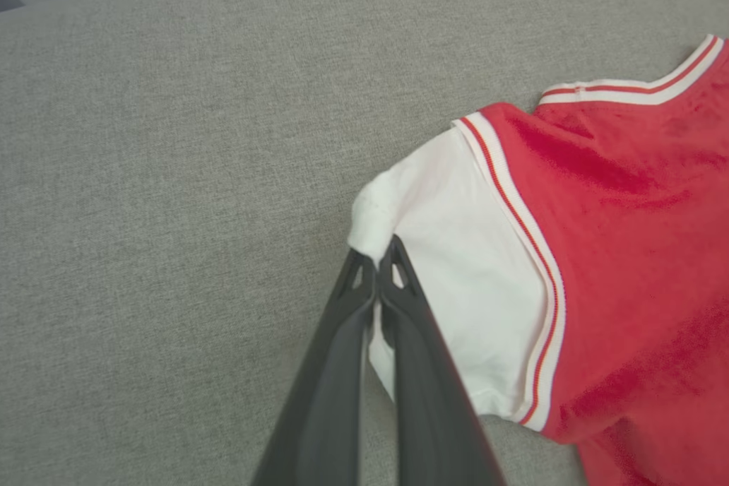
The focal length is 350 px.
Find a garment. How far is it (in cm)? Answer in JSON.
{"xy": [649, 179], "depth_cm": 19.6}
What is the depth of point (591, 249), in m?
0.185
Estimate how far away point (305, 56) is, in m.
0.204
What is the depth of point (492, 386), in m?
0.166
